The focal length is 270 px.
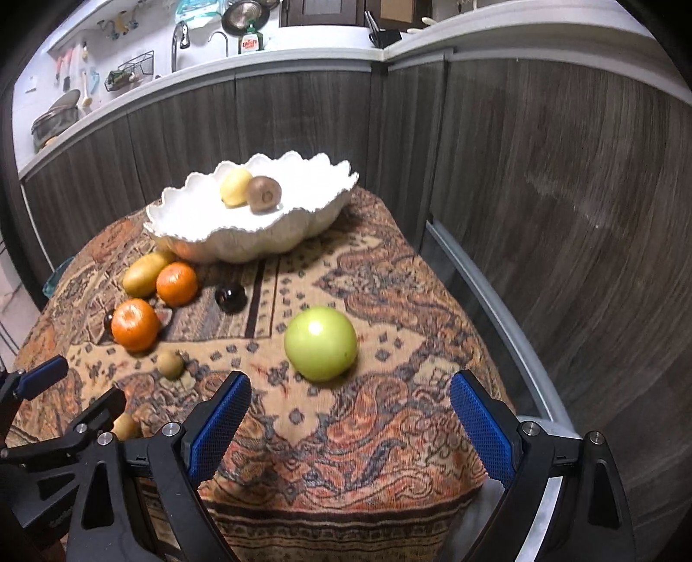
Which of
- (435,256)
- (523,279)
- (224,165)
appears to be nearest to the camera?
(523,279)

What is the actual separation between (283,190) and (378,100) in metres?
0.513

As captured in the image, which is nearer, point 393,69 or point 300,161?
point 300,161

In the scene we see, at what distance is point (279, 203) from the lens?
37.6 cm

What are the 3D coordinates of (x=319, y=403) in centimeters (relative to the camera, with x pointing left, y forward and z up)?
(2.0, 16.3, -6.9)

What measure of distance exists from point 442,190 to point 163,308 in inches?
18.05

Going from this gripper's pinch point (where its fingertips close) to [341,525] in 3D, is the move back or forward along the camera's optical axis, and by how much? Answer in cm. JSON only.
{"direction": "back", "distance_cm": 2.4}

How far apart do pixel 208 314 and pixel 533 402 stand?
364 mm

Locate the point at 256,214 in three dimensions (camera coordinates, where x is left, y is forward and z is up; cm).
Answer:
(13.5, 35.7, 12.1)

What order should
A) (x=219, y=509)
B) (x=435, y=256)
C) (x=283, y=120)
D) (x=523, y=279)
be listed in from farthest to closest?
(x=283, y=120) > (x=435, y=256) > (x=523, y=279) > (x=219, y=509)

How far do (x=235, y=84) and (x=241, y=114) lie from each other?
102 mm

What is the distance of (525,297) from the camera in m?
0.262

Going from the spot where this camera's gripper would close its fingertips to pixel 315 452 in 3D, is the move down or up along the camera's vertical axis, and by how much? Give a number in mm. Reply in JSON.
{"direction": "down", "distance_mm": 56}

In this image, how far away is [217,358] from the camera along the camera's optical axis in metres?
0.184

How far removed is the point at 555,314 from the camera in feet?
0.708

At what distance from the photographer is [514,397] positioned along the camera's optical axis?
281mm

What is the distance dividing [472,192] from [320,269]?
0.255 metres

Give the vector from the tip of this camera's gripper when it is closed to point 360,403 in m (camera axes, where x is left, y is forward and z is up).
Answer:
(-0.005, 0.035, -0.033)

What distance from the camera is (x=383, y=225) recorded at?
345mm

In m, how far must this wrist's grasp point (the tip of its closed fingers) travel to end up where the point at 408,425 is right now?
0.061

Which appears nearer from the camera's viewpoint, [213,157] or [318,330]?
[318,330]

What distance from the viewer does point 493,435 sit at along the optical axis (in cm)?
6.8

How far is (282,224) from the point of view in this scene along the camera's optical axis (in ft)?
0.741

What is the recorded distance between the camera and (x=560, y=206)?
189 mm

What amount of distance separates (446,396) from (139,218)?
58.2 centimetres

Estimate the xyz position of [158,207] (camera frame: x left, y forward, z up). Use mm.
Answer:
(261, 281, 123)
